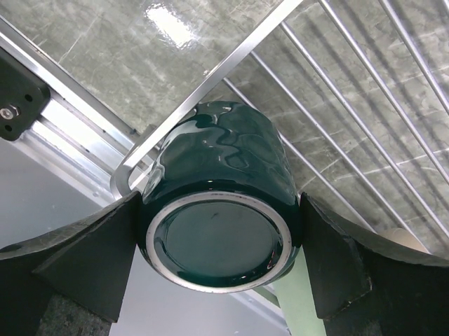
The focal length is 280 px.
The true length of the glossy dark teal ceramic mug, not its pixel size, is eleven centimetres.
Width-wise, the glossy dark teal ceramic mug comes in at seven centimetres.
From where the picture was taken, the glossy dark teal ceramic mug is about thirteen centimetres away.
